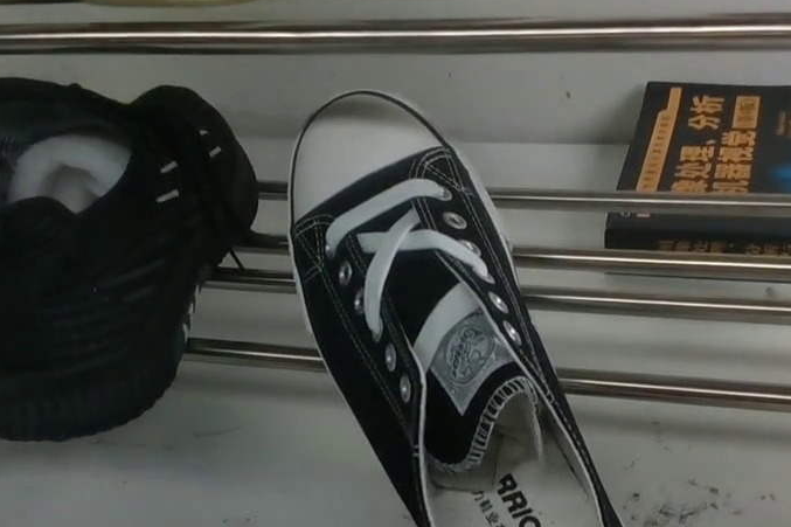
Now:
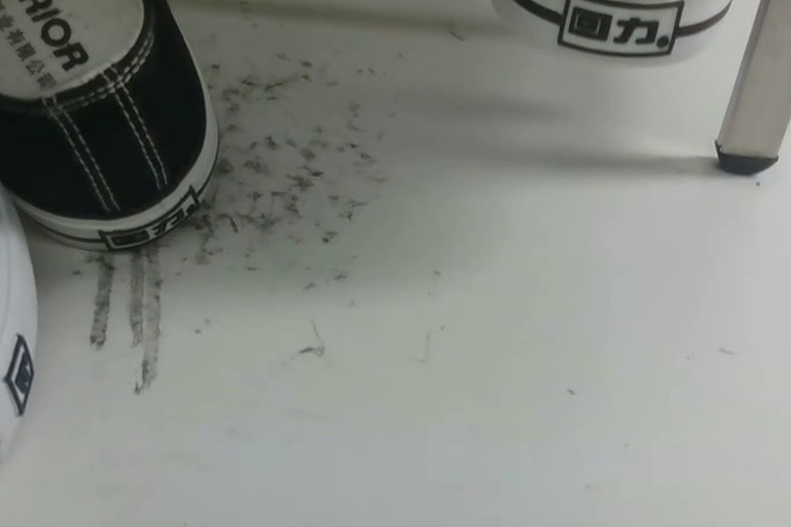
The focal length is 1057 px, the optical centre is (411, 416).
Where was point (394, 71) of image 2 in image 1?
out of view
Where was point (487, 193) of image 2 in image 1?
out of view
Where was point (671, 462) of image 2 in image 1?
out of view
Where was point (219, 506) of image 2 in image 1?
out of view
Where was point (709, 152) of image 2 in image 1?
out of view
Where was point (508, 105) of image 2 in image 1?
out of view
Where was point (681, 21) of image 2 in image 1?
out of view
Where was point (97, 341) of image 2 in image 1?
out of view
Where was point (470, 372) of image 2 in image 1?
out of view
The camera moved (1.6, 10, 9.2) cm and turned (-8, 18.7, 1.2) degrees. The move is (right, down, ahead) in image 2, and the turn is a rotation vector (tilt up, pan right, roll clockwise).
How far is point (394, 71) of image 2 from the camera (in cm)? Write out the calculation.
In image 1: out of view, so can't triangulate
Depth by eye ≈ 41.3 cm
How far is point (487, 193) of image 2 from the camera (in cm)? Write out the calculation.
In image 1: out of view, so can't triangulate
Depth by eye ≈ 36.3 cm
